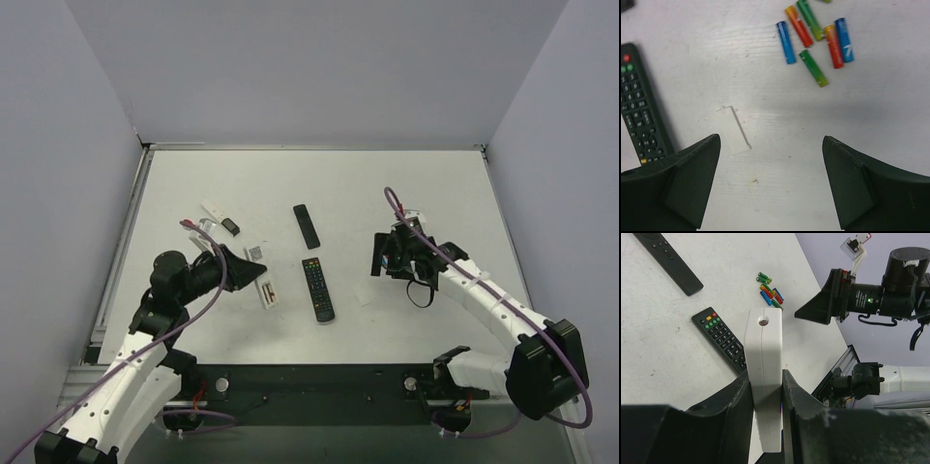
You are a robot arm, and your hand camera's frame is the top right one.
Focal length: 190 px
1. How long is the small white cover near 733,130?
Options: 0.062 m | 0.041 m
0.062 m
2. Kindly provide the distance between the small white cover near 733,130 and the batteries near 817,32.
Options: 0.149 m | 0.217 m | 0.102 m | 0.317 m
0.149 m
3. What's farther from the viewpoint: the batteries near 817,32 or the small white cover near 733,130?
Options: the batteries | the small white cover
the small white cover
